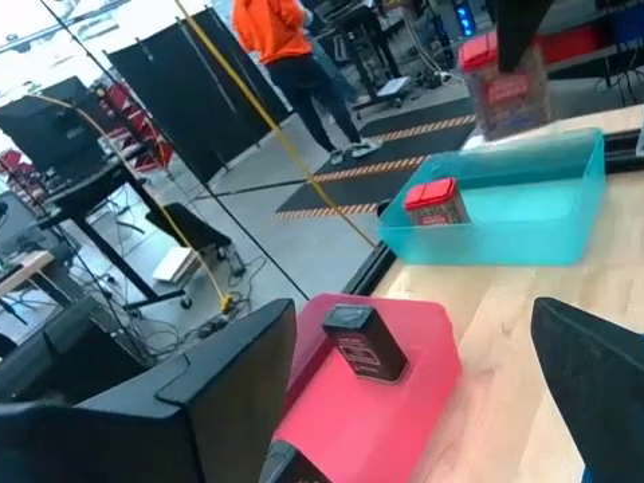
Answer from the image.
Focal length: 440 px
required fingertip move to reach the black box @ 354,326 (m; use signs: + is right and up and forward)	(-0.026, -0.153, 0.258)
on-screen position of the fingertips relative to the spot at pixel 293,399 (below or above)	above
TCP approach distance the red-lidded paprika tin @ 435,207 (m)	0.429
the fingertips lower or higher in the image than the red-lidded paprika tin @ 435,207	lower
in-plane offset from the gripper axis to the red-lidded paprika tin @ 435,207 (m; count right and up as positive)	(0.068, -0.084)
